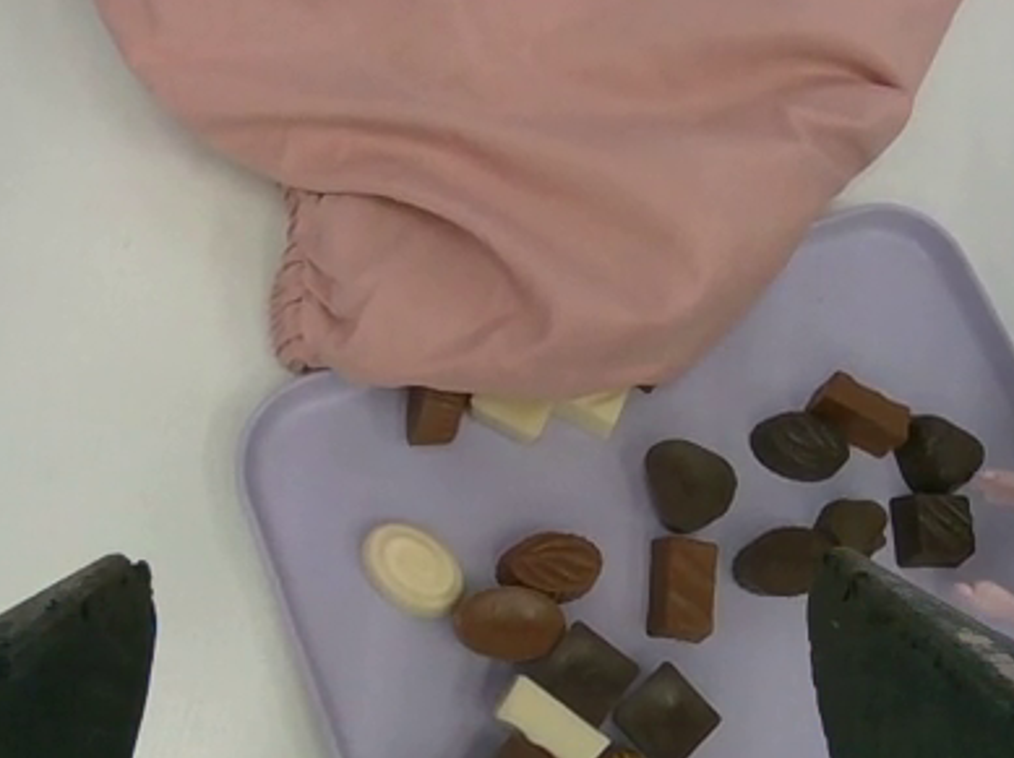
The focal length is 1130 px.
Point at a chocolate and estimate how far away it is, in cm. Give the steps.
Pixel: (663, 717)
Endpoints: (637, 688), (698, 749)
Apparent span = √((698 − 637)² + (749 − 688)²) = 86 px
Actual span ≈ 2.8 cm
Depth = focal length × actual span ÷ apparent span = 1130 × 2.8 ÷ 86 = 36.8 cm
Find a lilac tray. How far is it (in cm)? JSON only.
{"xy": [869, 311], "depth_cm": 45.7}
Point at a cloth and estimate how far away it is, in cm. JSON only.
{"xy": [553, 27], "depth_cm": 42.2}
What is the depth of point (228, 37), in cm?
38.1
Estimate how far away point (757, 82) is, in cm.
43.5
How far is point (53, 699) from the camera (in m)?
0.11
